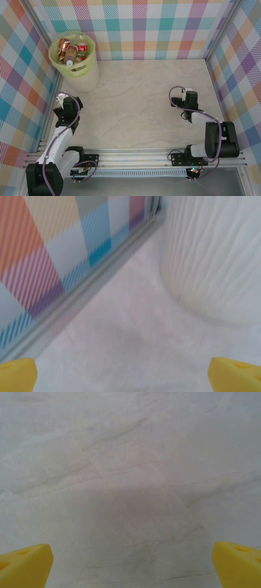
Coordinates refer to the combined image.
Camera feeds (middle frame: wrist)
The sideways correction needed to align the end effector with the metal rail at column 92, row 284 is 5.5 centimeters to the left.
